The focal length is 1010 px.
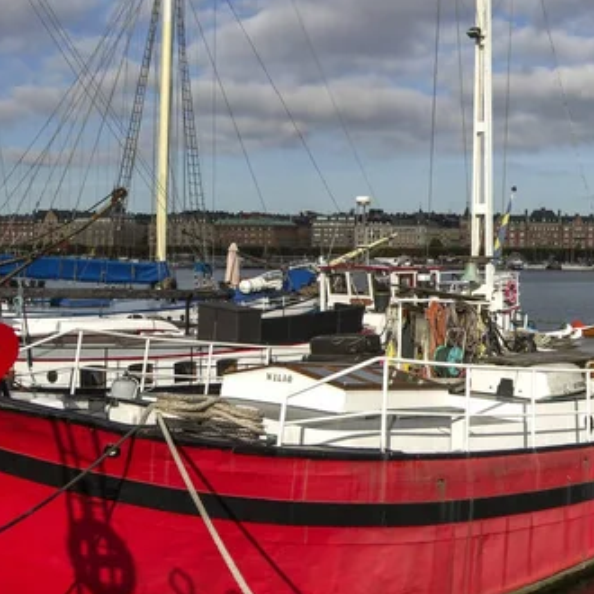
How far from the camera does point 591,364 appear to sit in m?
18.0

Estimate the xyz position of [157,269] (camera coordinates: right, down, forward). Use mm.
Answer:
(-5323, -1061, 39206)

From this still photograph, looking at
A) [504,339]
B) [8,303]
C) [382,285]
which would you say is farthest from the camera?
[8,303]

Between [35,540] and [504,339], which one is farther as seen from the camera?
[504,339]

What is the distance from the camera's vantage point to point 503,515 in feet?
45.7

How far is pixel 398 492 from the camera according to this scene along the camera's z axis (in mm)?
12520

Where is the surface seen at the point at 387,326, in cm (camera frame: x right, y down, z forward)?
(165, 54, 1814)

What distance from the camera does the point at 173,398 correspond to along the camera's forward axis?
11.9m

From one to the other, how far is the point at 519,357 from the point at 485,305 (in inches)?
48.3

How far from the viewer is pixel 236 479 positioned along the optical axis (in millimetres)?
11565

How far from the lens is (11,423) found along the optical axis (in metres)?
11.2

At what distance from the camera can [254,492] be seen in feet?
38.3

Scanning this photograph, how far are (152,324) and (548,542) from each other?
770 inches

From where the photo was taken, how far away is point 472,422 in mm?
14889

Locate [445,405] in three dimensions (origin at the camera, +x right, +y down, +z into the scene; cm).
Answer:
(230, 169, 1547)

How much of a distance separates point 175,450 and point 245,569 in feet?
5.79

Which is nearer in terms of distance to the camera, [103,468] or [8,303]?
[103,468]

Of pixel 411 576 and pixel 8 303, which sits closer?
pixel 411 576

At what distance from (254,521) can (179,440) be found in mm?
1384

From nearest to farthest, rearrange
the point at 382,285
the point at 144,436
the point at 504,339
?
the point at 144,436, the point at 504,339, the point at 382,285

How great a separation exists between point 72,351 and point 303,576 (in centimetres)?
1672

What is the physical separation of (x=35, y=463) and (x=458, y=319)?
8.76 m

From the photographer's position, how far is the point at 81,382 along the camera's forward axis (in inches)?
920
